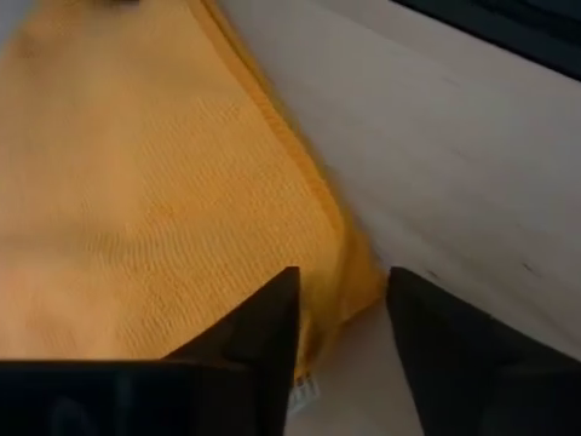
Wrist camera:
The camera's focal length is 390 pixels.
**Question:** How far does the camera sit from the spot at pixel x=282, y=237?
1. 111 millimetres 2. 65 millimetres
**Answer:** 1.

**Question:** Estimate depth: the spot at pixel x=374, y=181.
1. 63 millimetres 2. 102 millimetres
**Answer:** 2.

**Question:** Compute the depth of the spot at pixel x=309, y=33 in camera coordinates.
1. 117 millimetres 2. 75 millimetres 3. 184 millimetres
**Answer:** 1.

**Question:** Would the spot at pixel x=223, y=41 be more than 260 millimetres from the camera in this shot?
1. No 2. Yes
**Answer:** 1.

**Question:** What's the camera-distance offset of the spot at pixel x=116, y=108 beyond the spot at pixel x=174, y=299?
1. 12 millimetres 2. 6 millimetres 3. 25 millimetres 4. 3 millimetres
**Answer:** 3.

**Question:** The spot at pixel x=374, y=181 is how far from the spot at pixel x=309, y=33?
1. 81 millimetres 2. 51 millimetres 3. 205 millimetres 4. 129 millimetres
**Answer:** 2.

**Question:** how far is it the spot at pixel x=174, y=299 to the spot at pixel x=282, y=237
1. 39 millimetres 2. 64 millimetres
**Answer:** 1.

